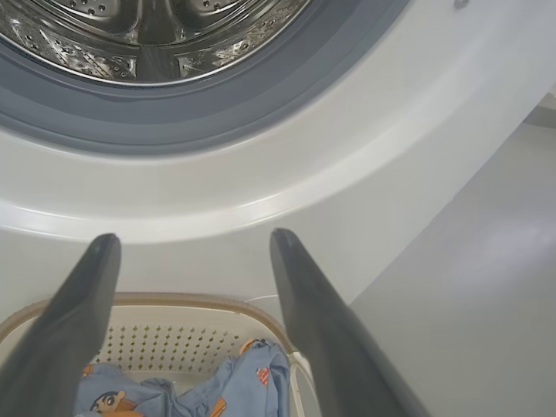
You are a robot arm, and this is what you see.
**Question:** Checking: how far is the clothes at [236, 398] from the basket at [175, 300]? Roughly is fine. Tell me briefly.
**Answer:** About 11 cm, straight-line.

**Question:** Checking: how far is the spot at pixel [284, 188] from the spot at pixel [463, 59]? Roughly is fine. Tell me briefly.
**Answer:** About 16 cm, straight-line.

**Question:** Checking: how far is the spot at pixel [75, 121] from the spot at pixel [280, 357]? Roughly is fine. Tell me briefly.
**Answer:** About 29 cm, straight-line.

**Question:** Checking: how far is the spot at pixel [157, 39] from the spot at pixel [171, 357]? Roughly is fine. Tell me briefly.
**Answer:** About 45 cm, straight-line.

